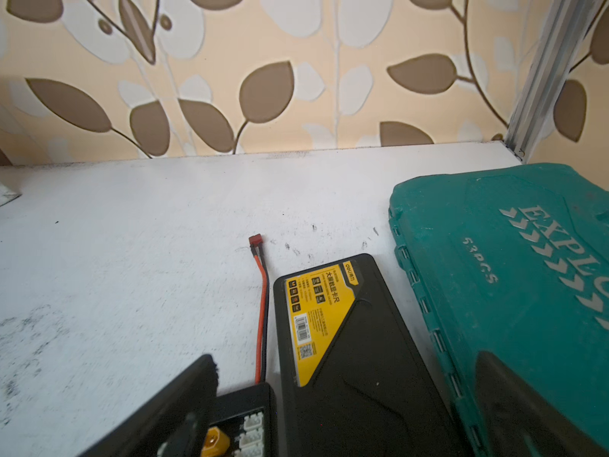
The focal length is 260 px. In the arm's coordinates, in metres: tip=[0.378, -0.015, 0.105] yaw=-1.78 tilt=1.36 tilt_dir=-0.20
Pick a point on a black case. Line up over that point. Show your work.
Black case: pixel (369, 395)
Going straight down, the gripper lands at: (350, 431)
Offset right in the image: about 0.011 m
Offset up in the image: about 0.016 m
Image right, in the arm's axes = (cos(yaw), sin(yaw)) = (cos(-1.78), sin(-1.78)) = (-0.208, -0.978)
Image up, in the arm's axes = (-sin(yaw), cos(yaw)) = (0.978, -0.208)
Move = offset right * image right + offset up * image up = 0.011 * (-0.208, -0.978) + 0.016 * (0.978, -0.208) = (0.013, -0.014) m
New position = tip + move = (0.378, -0.015) + (0.013, -0.014) = (0.391, -0.029) m
Length of the move = sqrt(0.013^2 + (-0.014)^2) = 0.019 m
Lined up already (within 0.02 m)? 0.019 < 0.02, so yes
